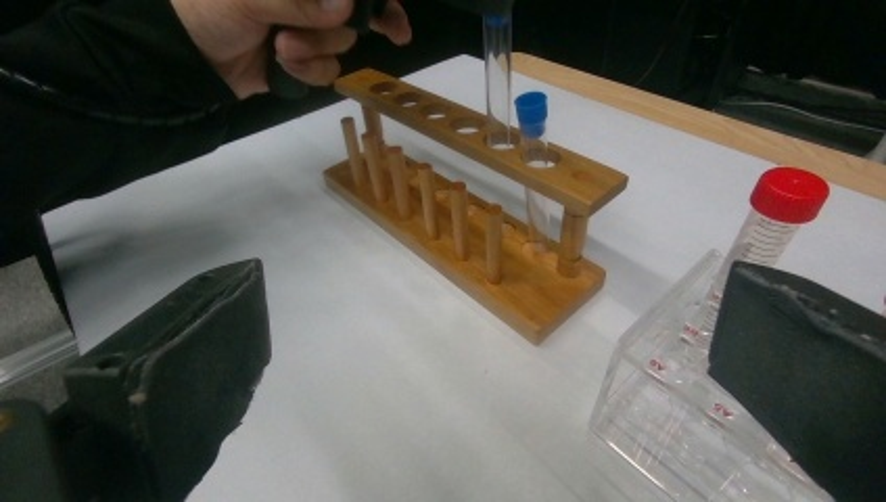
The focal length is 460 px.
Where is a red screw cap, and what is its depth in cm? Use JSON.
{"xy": [788, 195], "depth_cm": 15.4}
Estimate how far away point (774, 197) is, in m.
0.158
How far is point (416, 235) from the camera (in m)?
0.323
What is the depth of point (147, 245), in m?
0.360
